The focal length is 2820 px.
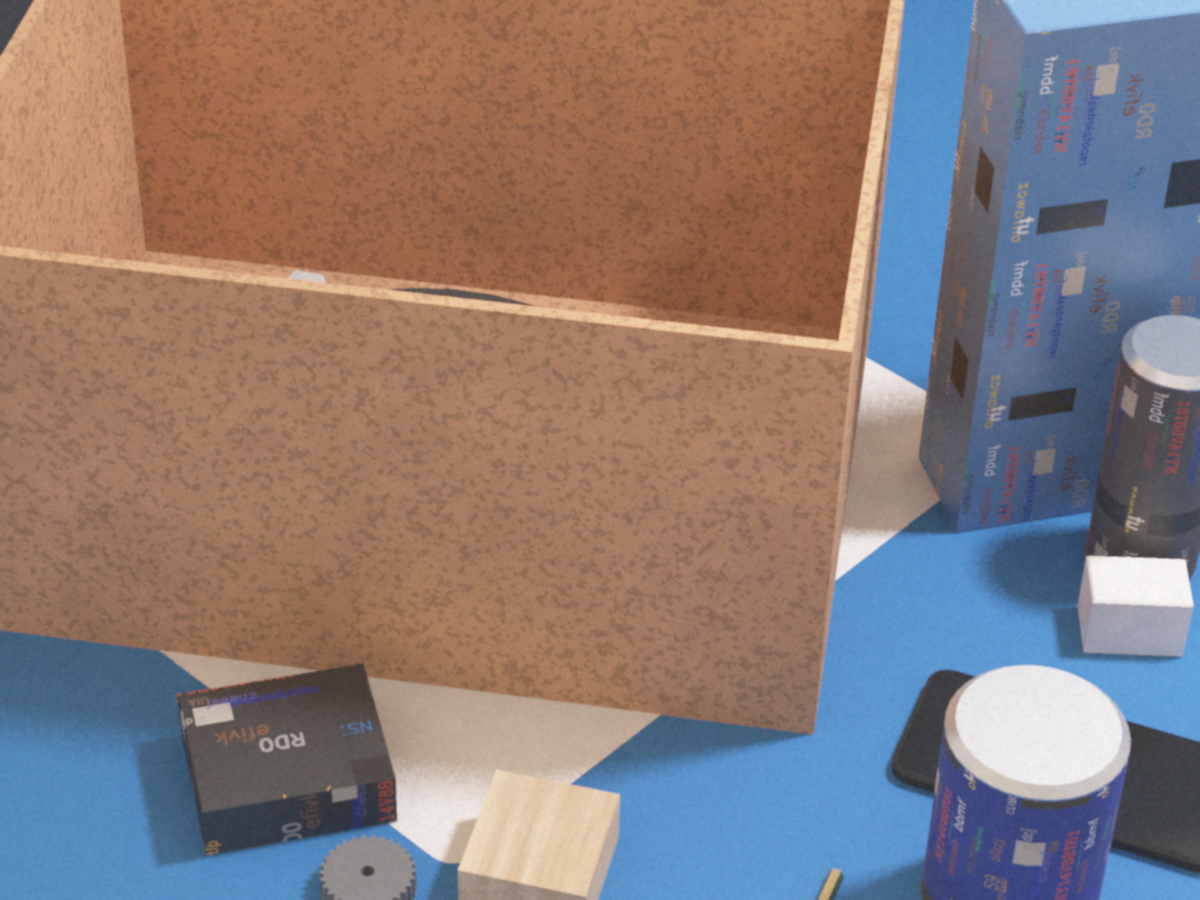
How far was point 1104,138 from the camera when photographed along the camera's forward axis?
1.235 metres

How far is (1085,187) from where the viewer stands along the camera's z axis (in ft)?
4.104

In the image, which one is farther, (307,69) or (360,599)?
(307,69)

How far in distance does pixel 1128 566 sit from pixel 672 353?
28.8 cm

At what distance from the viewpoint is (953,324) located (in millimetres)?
1332

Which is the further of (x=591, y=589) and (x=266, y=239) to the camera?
(x=266, y=239)

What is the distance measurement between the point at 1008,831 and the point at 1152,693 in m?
0.205

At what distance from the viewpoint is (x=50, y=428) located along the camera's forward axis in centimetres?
122.1

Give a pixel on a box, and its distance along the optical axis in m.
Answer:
(286, 758), 1.211 m

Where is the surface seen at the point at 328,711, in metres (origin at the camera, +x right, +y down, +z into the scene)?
(-0.119, 0.114, 1.233)

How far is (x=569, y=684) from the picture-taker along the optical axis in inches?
50.08

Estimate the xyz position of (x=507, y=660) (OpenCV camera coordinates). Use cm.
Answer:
(-4.2, 9.5, 126.8)

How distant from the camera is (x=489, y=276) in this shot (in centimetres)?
150.3

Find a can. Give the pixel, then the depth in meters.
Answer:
(1152,448), 1.280 meters

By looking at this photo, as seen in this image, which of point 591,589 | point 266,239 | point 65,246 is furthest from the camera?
point 266,239

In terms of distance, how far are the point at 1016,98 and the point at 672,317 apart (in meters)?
0.327

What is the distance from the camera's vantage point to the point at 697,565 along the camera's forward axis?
47.75 inches

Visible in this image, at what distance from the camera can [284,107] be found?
145.4cm

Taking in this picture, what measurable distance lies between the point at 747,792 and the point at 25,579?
1.123 feet
